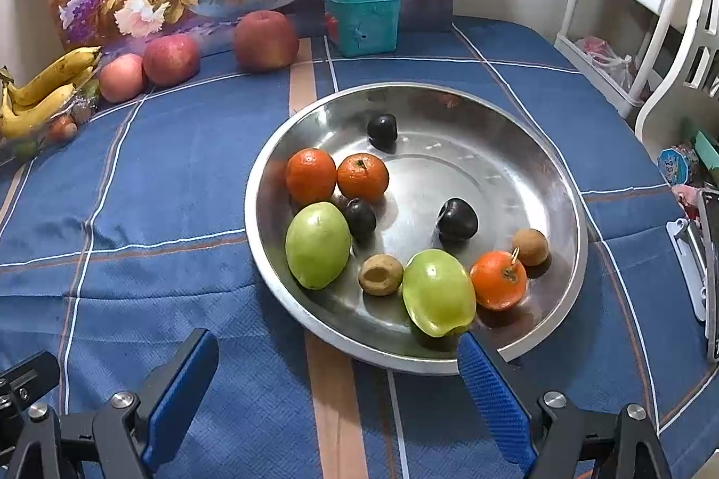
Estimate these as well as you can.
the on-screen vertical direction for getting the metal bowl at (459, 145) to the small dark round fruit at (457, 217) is down
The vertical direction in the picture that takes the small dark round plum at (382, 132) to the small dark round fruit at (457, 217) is down.
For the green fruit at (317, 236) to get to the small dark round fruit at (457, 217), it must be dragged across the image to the right.
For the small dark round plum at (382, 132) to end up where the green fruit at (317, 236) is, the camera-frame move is 0.049 metres left, 0.087 metres down and 0.072 metres back.
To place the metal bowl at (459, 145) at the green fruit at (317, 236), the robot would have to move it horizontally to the left in the image.
